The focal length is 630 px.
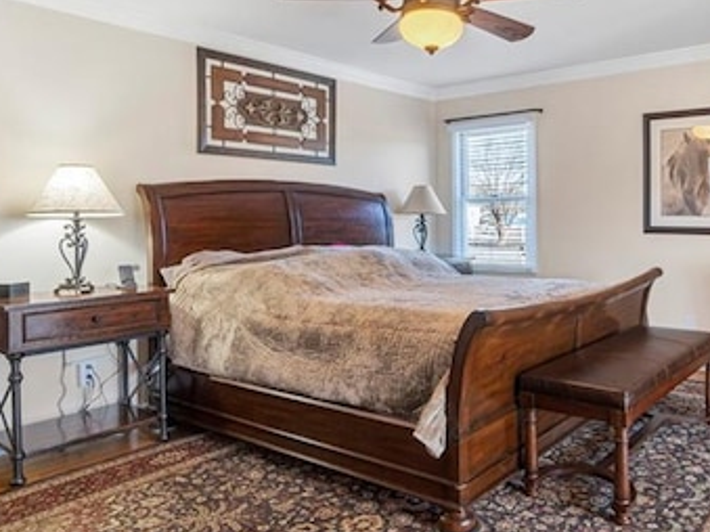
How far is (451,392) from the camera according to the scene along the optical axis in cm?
231

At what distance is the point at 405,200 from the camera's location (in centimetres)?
566

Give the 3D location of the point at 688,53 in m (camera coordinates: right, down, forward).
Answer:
(2.42, -1.56, 4.17)

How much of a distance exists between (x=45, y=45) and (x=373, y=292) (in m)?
2.19

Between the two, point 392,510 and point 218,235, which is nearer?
point 392,510

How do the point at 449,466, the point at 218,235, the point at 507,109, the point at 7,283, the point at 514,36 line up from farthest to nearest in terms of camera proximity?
the point at 507,109, the point at 218,235, the point at 7,283, the point at 514,36, the point at 449,466

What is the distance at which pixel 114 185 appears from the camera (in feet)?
13.0

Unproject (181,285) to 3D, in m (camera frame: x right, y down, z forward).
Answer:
(-0.94, 0.10, 3.80)

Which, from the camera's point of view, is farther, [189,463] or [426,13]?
[189,463]

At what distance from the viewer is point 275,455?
10.8 feet

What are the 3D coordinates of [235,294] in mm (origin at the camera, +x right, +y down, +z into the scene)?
(-594, 141, 3477)

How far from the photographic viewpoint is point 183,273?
153 inches

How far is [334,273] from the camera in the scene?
377 centimetres

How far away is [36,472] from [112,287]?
958 millimetres

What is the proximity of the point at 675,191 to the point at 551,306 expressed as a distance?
2.48m

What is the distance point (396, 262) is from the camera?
4.19 m

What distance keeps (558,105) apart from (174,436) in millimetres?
3720

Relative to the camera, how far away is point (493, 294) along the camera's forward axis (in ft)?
11.0

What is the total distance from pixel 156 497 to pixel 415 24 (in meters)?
2.27

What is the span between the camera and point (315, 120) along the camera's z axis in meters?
4.92

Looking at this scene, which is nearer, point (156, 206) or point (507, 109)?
point (156, 206)

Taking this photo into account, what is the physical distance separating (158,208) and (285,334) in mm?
1388

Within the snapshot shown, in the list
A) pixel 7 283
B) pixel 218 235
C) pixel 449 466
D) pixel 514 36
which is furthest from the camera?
pixel 218 235
